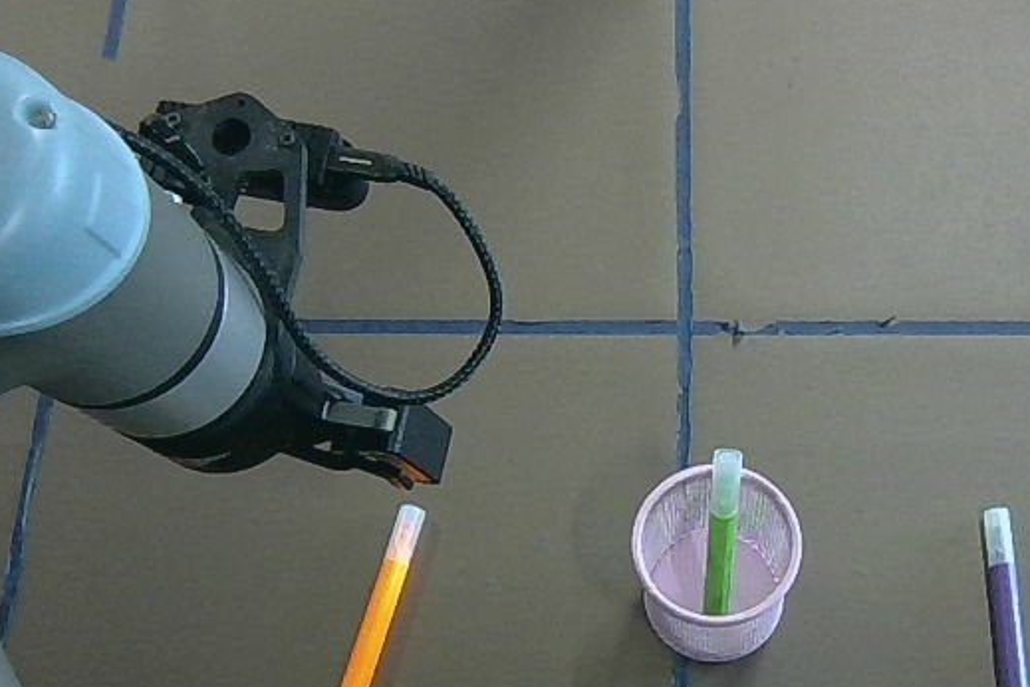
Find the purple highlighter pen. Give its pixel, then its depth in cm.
(999, 525), 85.3 cm
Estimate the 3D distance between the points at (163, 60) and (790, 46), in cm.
43.7
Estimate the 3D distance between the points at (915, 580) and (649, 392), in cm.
20.5
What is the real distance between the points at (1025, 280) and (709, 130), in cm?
23.7
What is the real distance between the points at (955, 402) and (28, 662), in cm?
58.3
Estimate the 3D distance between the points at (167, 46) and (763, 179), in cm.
42.6
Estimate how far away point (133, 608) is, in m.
0.826
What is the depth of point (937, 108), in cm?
96.3
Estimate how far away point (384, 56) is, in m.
0.974
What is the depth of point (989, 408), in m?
0.880
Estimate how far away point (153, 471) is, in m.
0.859
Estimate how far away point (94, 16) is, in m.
0.979
